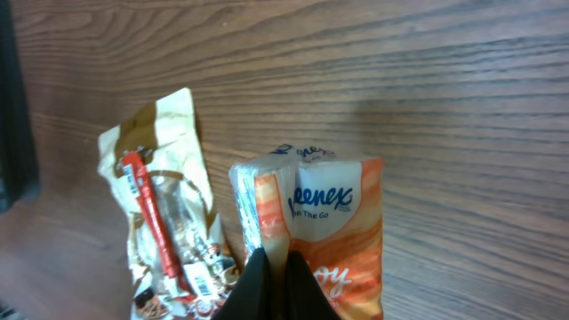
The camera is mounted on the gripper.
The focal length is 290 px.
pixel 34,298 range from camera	53.6 cm
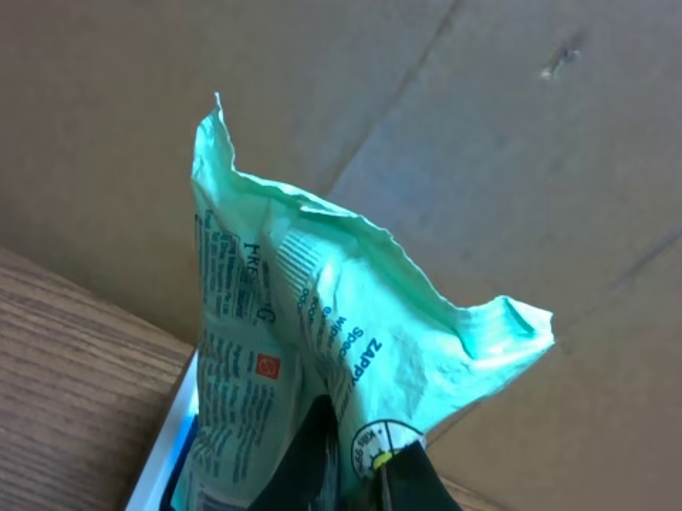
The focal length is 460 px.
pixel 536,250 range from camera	21.6 cm
